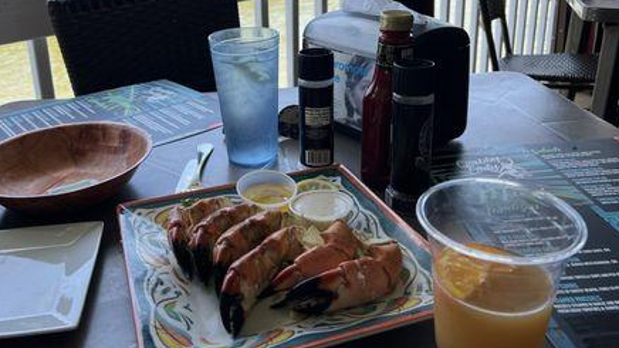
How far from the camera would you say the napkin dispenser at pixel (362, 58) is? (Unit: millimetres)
779

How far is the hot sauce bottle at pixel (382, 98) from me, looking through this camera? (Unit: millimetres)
690

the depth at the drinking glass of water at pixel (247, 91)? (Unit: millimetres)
754

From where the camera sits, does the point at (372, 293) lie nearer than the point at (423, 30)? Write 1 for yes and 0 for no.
1

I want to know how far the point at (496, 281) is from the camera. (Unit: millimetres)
482

